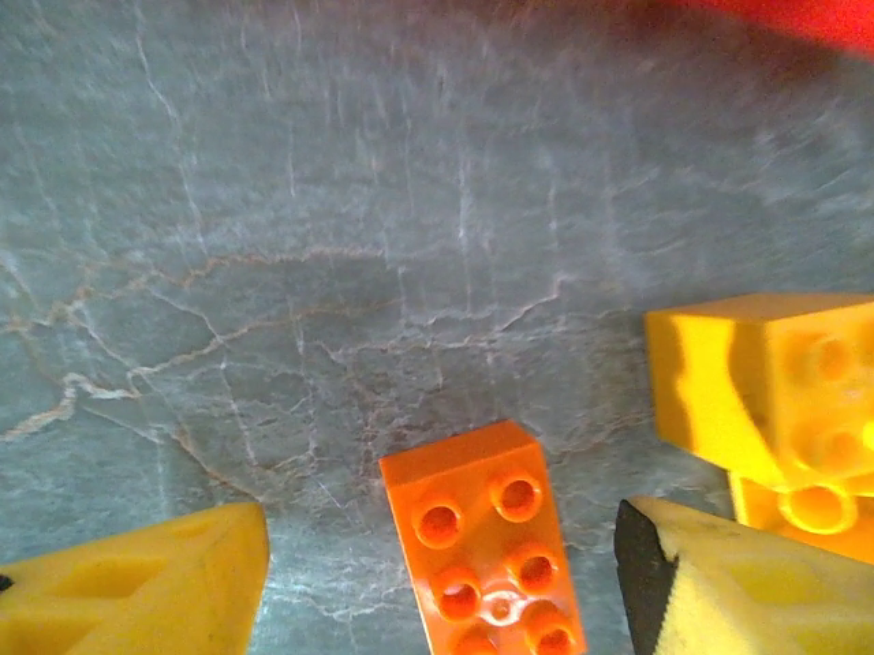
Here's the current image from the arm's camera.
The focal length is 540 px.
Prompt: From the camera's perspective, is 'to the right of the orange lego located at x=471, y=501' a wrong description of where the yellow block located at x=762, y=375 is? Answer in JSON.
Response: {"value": "no"}

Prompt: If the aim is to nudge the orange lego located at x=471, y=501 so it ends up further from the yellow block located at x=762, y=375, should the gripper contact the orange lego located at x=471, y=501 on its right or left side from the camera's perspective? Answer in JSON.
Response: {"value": "right"}

